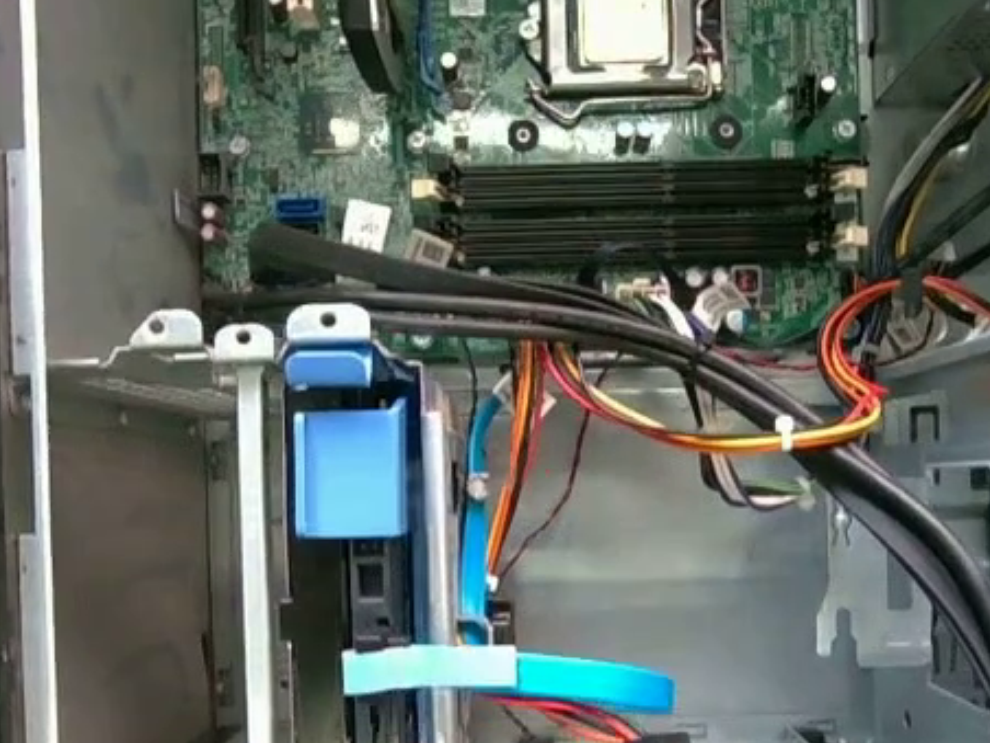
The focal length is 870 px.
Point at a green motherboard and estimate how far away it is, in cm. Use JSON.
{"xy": [294, 126], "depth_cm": 32.0}
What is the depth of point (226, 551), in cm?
33.4
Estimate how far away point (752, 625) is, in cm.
33.7
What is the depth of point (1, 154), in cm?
16.9
